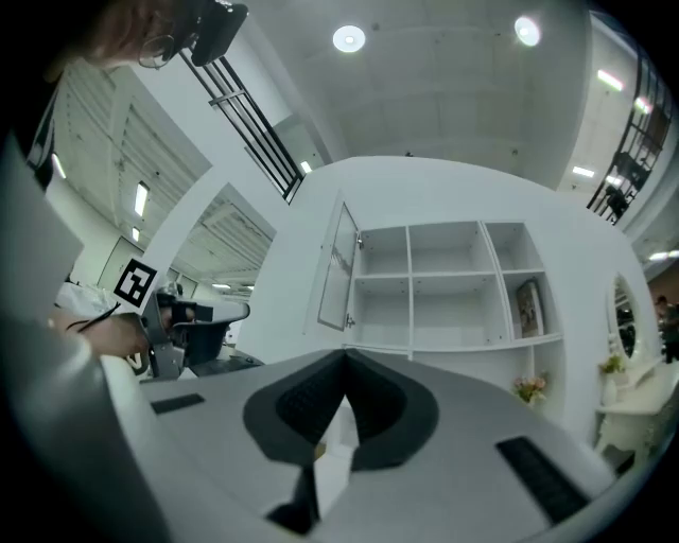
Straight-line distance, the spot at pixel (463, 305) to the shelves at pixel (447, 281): 22.2 cm.
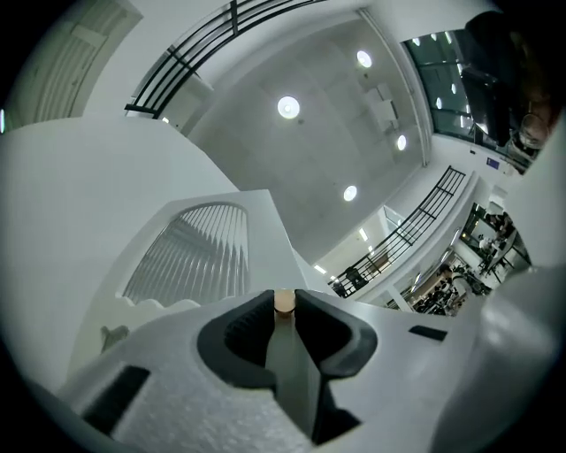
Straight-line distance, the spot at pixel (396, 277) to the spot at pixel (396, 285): 54.1 cm.
